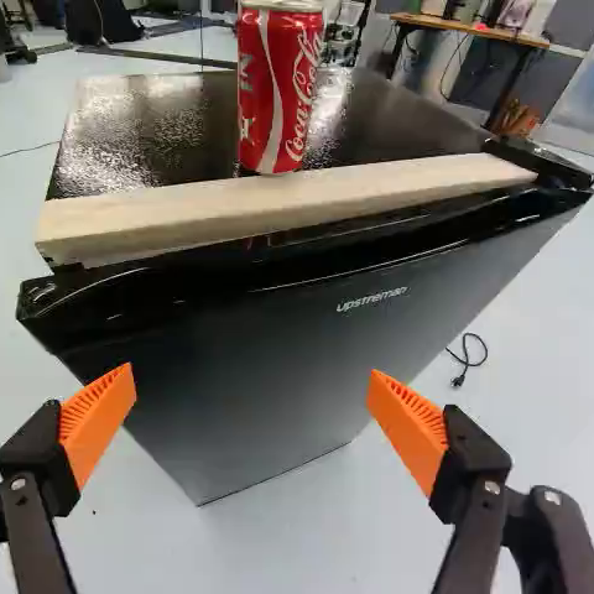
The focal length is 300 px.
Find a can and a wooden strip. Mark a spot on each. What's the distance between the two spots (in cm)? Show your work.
Can: pixel (281, 86), depth ≈ 20.1 cm
Wooden strip: pixel (281, 204), depth ≈ 22.6 cm
Difference across the image ≈ 7.3 cm
Depth difference = 22.6 − 20.1 = 2.5 cm
Distance = √(difference across the image² + depth difference²) = √(7.3² + 2.5²) = 7.7 cm
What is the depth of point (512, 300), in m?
1.331
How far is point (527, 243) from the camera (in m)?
0.298
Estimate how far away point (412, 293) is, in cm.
29.7
